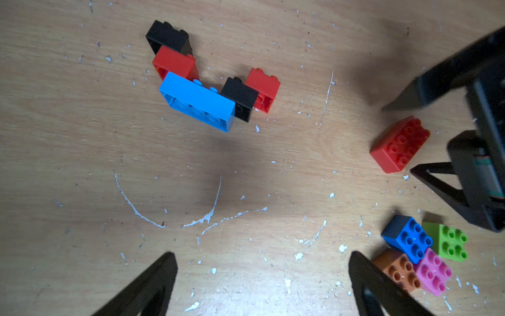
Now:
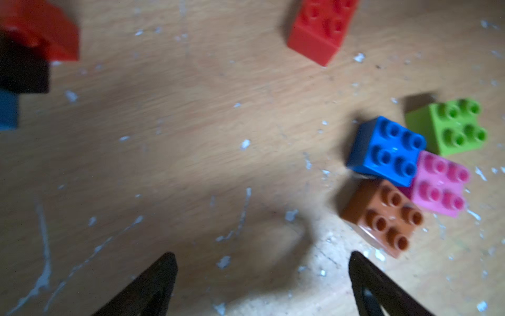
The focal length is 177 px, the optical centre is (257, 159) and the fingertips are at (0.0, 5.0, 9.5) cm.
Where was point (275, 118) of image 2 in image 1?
[351, 189]
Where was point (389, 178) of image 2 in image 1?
[407, 254]
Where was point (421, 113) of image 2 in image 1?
[433, 226]
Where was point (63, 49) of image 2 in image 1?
[262, 104]
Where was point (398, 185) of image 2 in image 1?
[411, 260]
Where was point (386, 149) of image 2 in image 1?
[410, 236]
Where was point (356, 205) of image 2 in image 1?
[384, 260]
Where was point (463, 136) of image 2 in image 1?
[453, 250]
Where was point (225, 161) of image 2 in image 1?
[318, 199]
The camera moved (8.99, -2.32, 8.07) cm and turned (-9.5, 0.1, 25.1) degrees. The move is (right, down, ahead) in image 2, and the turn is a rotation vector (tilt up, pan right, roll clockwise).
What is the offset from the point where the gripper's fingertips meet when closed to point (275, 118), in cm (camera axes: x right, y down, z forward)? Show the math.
Match in image 1: (351, 189)
Lens distortion: small
Corrected for the turn = (351, 189) rotated by (9.5, -0.1, -25.1) degrees = (349, 118)
Disparity in x = 349 - 275 = 74 px
Pixels from centre = 349 - 257 = 92 px
Depth = (focal length * move right - pixels from centre * move ahead) / disparity = (177 * 8.99 - 92 * 8.07) / 74 = (1591.23 - 742.44) / 74 = 848.79 / 74 = 11.5 cm
Right of the camera ~ 1.2 cm
Down from the camera ~ -2.5 cm
From the fingertips = (right, down, depth) - fingertips = (1.2, -2.5, 11.5) - (0.0, 5.0, 9.5) = (1.2, -7.5, 2.0) cm
Between the fingers? no
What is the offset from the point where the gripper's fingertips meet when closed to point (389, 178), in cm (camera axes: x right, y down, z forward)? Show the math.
Match in image 1: (407, 254)
Lens distortion: small, but non-square pixels can throw off triangulation
Depth ~ 10.5 cm
Right of the camera = (x - centre x) * depth / focal length = (389 - 257) * 10.5 / 177 = 7.8 cm
Down from the camera = (y - centre y) * depth / focal length = (178 - 159) * 10.5 / 177 = 1.1 cm
From the fingertips = (right, down, depth) - fingertips = (7.8, 1.1, 10.5) - (0.0, 5.0, 9.5) = (7.8, -3.9, 1.0) cm
Between the fingers? no
